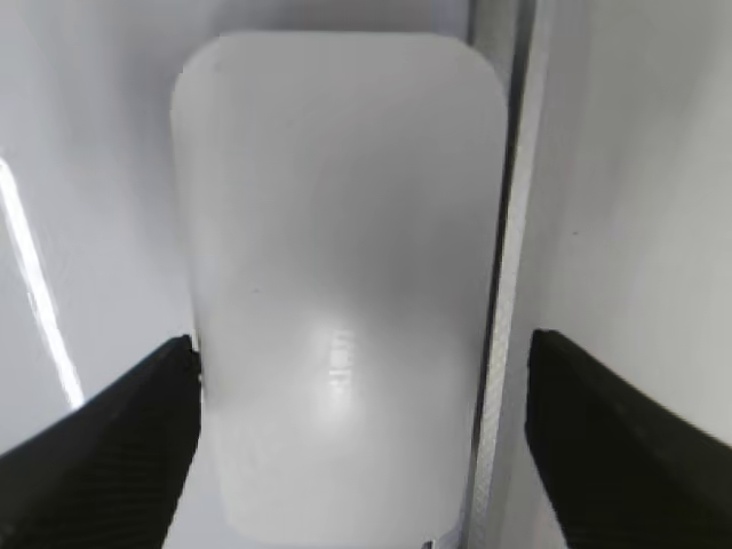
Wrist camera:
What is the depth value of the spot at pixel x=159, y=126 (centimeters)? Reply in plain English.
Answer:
In this image, the depth of the spot at pixel x=159, y=126 is roughly 15.0 cm.
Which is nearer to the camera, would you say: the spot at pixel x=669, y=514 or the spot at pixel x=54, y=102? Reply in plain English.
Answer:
Of the spot at pixel x=54, y=102 and the spot at pixel x=669, y=514, the one nearer the lens is the spot at pixel x=669, y=514.
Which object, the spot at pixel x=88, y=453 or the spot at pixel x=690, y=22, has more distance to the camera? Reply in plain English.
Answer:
Of the pair the spot at pixel x=88, y=453 and the spot at pixel x=690, y=22, the one farther out is the spot at pixel x=690, y=22.
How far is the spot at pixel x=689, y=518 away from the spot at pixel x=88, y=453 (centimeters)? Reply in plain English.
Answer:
In the real scene, the spot at pixel x=689, y=518 and the spot at pixel x=88, y=453 are separated by 7.5 cm, point to point.
